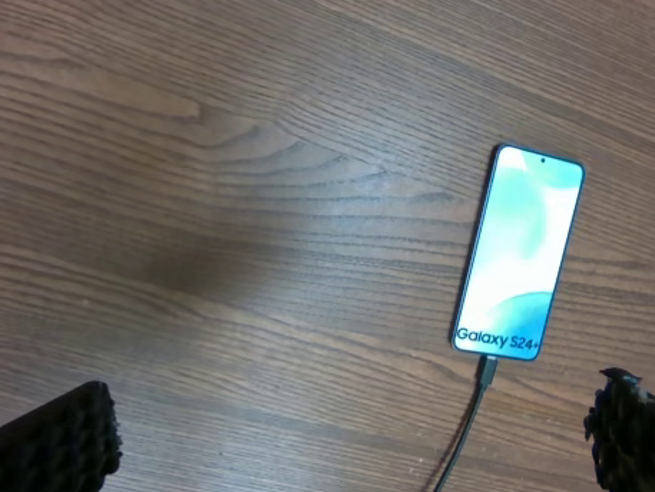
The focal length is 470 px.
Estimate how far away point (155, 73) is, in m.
0.295
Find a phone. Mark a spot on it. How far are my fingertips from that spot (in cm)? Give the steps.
Where the fingertips would meet: pixel (335, 408), depth ≈ 9.5 cm
Phone: pixel (529, 207), depth ≈ 34.3 cm
Ahead = object depth − fingertip depth = 34.3 − 9.5 = 24.8 cm
Right of the fingertips ≈ 14.0 cm
Down from the fingertips ≈ -6.1 cm
Straight-line distance = √(ahead² + right² + down²) = √(24.8² + 14.0² + (-6.1)²) = 29.1 cm
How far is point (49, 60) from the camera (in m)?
0.283
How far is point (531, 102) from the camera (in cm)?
34.6
